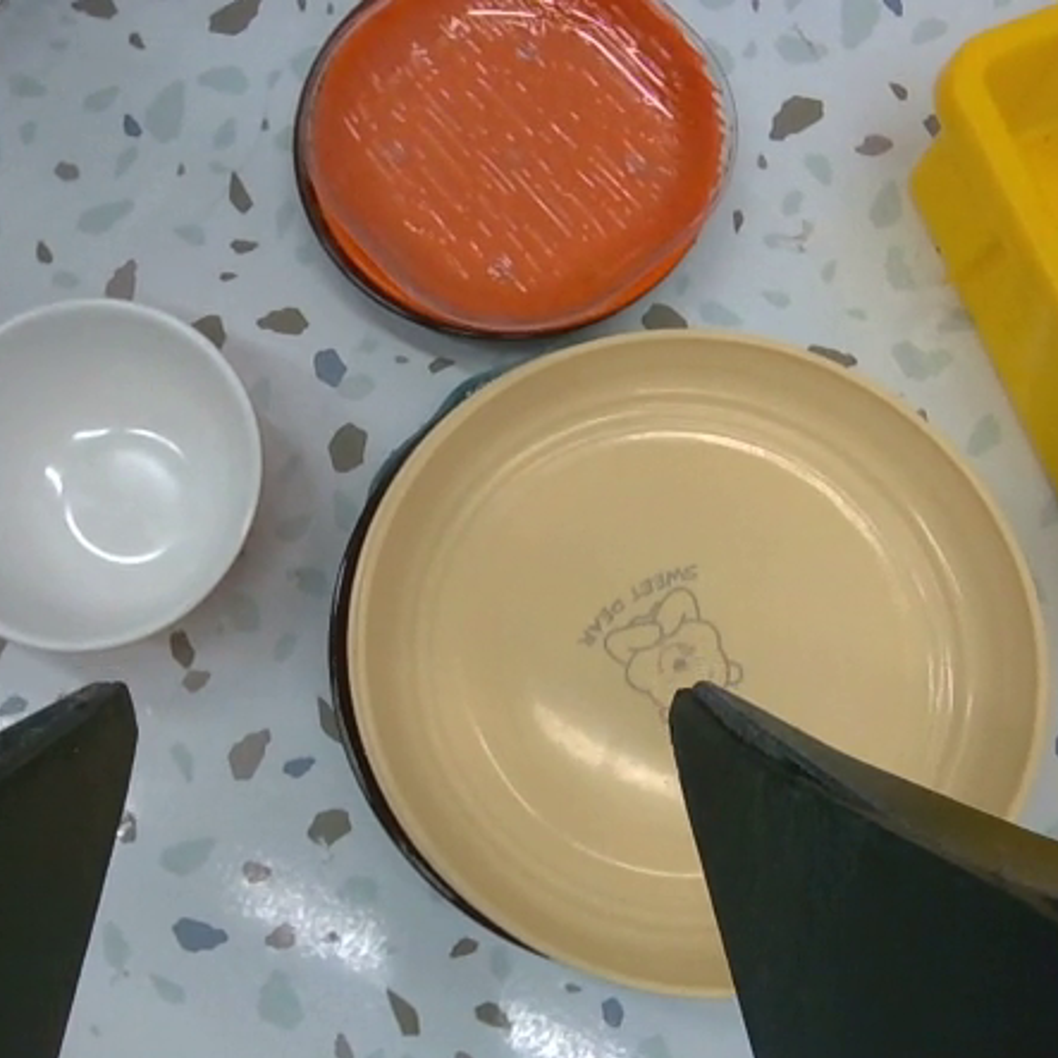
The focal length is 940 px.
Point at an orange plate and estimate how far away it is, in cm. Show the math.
Pixel: (514, 156)
Edges: (299, 169), (724, 169)
Span in pixels = 724 - 299 = 425 px
Physical span ≈ 15.3 cm
Depth = focal length × physical span / span in pixels = 940 × 15.3 / 425 = 33.8 cm
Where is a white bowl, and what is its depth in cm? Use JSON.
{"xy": [84, 471], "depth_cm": 35.9}
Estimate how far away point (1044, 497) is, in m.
0.344
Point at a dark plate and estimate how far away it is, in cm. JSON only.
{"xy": [342, 696], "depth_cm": 28.9}
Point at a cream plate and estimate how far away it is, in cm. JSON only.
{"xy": [691, 646], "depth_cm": 29.7}
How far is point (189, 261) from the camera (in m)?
0.368
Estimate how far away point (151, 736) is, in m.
0.345
